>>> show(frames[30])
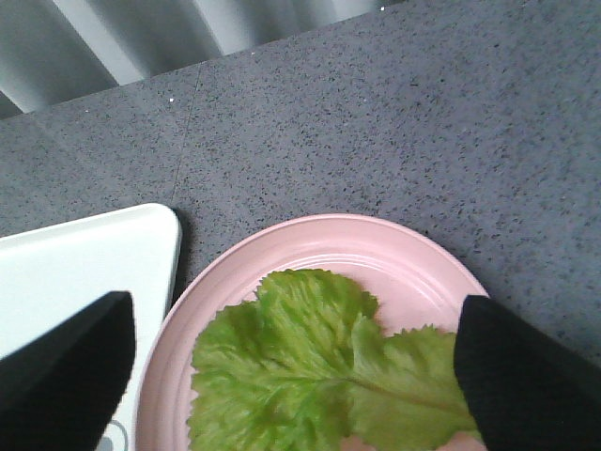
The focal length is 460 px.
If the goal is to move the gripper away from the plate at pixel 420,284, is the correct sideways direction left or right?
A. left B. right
A. left
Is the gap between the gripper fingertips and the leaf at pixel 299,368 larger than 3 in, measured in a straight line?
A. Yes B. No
A. Yes
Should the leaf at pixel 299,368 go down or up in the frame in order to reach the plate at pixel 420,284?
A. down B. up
B. up
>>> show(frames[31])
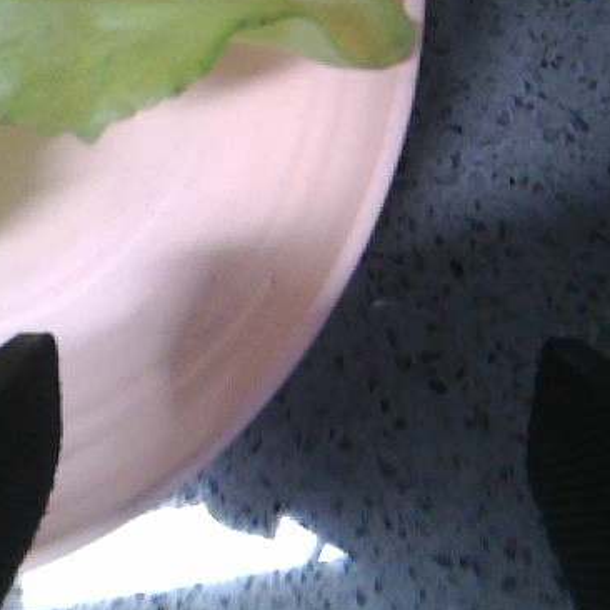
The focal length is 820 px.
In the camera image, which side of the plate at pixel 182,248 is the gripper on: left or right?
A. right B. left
A. right
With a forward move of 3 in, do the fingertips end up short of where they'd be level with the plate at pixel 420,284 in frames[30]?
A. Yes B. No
A. Yes
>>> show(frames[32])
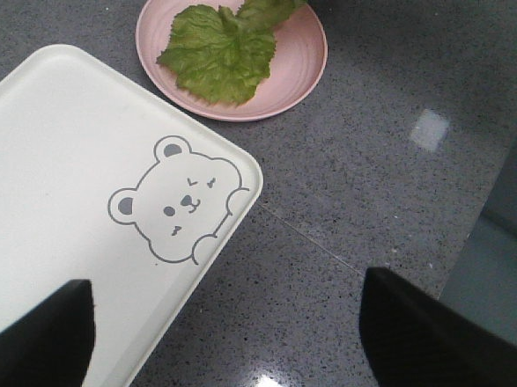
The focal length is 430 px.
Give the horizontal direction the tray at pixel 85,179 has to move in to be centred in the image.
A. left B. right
B. right
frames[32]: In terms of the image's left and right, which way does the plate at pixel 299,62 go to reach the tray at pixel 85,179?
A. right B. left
B. left
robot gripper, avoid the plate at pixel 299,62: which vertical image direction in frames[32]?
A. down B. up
A. down
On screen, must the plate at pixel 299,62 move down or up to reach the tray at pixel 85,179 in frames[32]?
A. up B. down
B. down
